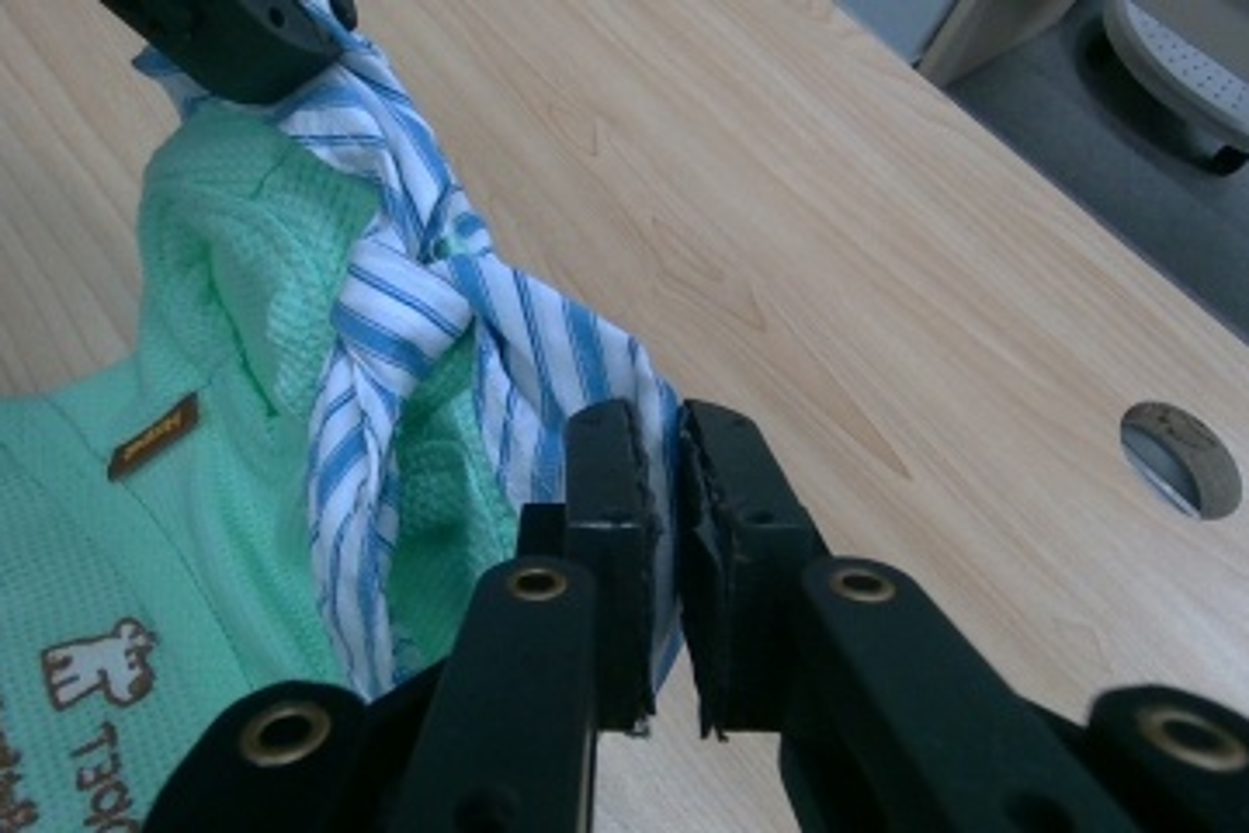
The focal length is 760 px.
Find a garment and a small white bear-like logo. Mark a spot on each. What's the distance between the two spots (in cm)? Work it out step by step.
Garment: at (85, 602), depth ≈ 18.8 cm
Small white bear-like logo: at (98, 664), depth ≈ 18.2 cm
Difference across the image ≈ 1.6 cm
Depth difference = 18.8 − 18.2 = 0.6 cm
Distance = √(difference across the image² + depth difference²) = √(1.6² + 0.6²) = 1.7 cm
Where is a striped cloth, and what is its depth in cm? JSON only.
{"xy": [431, 286], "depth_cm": 9.9}
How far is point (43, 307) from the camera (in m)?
0.23
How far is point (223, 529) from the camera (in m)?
0.19
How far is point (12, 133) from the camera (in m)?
0.25
